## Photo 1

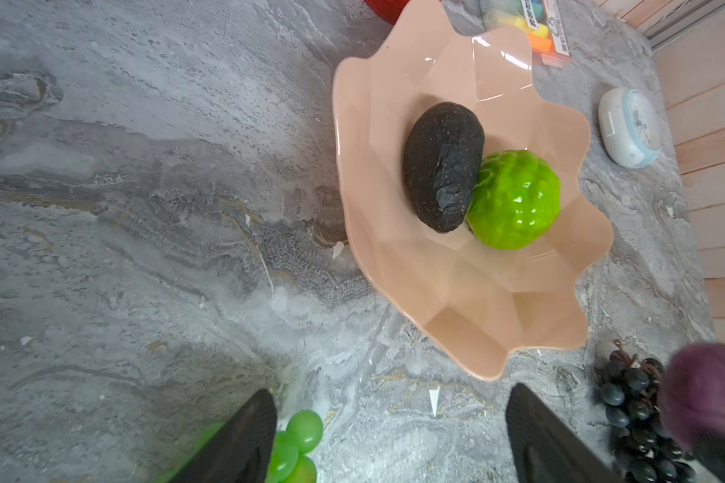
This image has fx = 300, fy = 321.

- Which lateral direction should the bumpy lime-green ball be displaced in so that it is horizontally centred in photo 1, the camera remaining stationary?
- Left
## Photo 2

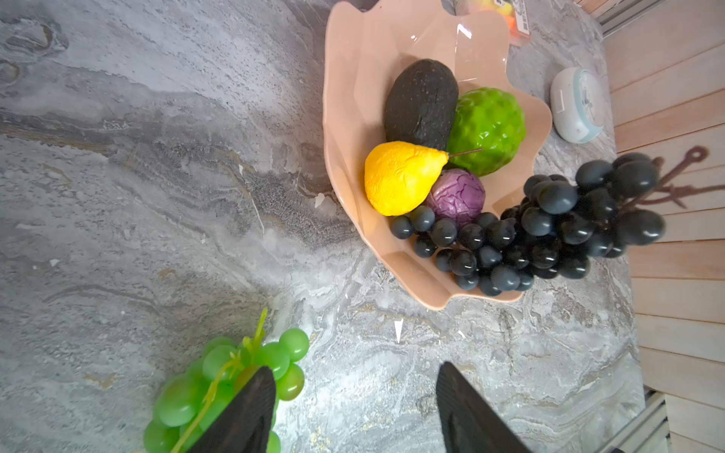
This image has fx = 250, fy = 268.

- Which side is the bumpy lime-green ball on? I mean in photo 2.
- Right
